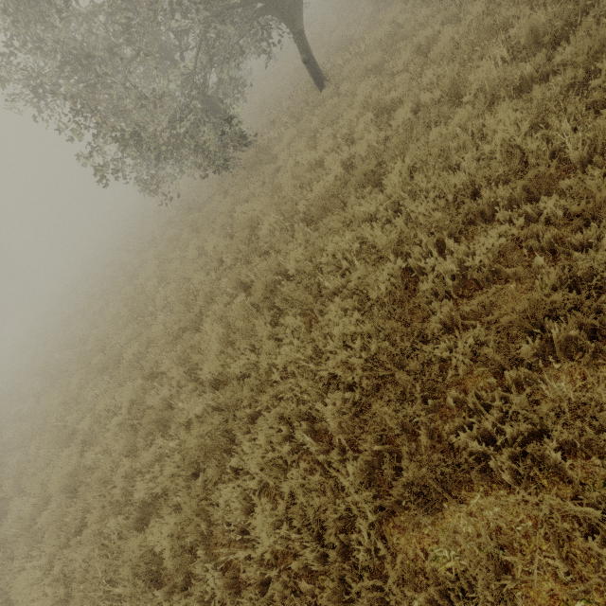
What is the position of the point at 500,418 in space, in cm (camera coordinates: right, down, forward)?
(167, 98, 257)

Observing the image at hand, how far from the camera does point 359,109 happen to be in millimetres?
7246

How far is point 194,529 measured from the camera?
357 centimetres

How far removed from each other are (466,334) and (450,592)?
2072mm

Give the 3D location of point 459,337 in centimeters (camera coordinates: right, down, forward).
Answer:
(157, 35, 304)

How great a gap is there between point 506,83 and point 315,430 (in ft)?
18.9

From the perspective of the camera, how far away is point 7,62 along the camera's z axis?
8.59m

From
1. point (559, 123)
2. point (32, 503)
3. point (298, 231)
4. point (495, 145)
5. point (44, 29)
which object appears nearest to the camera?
point (559, 123)

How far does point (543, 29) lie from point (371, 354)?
18.8 feet

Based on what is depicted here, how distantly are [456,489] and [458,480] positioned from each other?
192 mm

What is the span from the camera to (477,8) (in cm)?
623

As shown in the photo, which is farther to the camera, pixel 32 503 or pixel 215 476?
pixel 32 503

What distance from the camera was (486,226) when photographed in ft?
12.4

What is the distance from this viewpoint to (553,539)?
2.04m

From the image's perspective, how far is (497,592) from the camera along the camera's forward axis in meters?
2.07

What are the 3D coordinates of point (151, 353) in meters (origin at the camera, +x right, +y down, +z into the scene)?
(-3.92, 1.31, 7.86)

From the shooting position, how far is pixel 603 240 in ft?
8.59

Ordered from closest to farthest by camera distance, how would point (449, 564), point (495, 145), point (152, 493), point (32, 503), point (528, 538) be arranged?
1. point (528, 538)
2. point (449, 564)
3. point (495, 145)
4. point (152, 493)
5. point (32, 503)

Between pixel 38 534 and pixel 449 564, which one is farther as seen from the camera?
pixel 38 534

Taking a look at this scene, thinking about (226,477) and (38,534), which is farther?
(38,534)

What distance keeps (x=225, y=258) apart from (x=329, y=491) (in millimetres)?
6588

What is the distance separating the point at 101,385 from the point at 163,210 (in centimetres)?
1299

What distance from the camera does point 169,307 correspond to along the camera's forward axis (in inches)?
366
